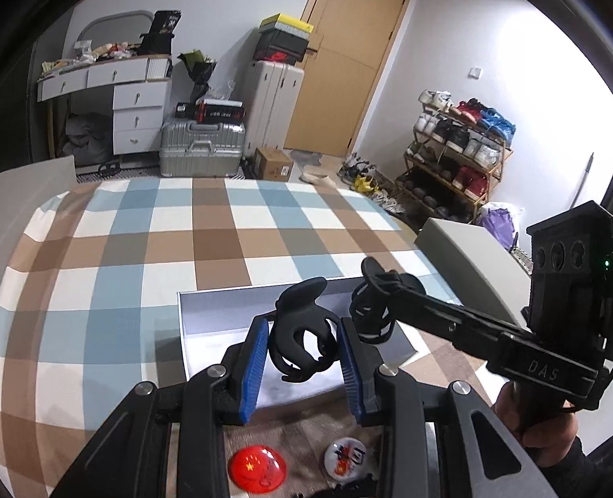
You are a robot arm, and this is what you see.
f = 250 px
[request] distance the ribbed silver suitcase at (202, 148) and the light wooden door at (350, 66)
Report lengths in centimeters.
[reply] 155.9 centimeters
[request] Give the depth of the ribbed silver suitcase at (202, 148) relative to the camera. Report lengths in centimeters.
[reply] 117.6 centimeters
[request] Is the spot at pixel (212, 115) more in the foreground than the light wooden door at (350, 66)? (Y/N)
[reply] Y
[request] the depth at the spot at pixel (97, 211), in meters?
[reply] 0.281 meters
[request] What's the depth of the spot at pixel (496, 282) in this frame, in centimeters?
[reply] 37.8 centimeters
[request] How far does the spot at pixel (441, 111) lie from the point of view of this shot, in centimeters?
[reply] 124.0 centimeters
